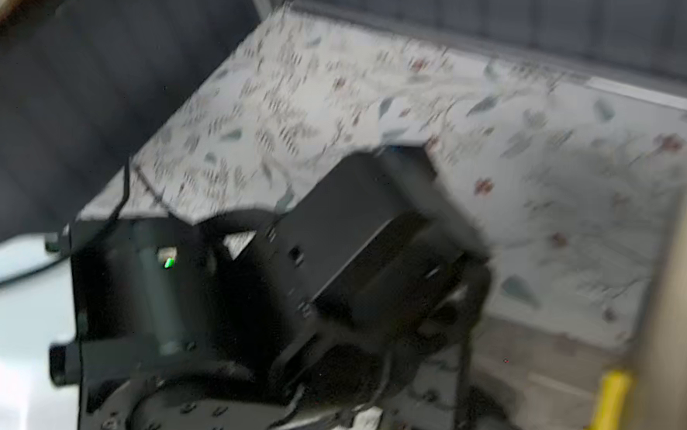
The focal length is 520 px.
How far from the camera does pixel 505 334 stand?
44.9 cm

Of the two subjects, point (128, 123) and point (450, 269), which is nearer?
point (450, 269)

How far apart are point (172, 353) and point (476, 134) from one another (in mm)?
454

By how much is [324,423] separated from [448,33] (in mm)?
556

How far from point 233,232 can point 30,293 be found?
8.3 cm

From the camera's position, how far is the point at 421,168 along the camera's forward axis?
0.705 feet

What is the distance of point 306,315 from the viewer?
187 mm

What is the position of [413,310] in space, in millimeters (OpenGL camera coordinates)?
(25, -34, -220)

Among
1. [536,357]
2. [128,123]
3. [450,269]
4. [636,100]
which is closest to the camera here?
[450,269]

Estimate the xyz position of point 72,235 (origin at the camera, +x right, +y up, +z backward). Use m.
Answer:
(-0.098, -0.007, -0.175)

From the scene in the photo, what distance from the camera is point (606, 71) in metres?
0.572

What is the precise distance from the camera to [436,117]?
1.907 feet

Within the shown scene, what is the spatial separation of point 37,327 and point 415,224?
0.421 ft

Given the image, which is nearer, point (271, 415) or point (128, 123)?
point (271, 415)

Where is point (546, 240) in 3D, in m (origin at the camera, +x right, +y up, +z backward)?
(0.162, -0.016, -0.486)

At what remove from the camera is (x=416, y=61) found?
63.5 centimetres

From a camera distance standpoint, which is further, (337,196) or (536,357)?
(536,357)

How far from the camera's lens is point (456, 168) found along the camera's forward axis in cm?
54.3

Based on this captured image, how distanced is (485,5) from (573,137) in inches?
7.29

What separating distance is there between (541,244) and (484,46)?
25.4cm

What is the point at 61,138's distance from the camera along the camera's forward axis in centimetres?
60.5

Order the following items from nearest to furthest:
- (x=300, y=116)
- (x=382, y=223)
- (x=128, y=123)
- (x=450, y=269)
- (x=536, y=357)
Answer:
1. (x=382, y=223)
2. (x=450, y=269)
3. (x=536, y=357)
4. (x=300, y=116)
5. (x=128, y=123)

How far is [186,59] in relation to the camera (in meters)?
0.713
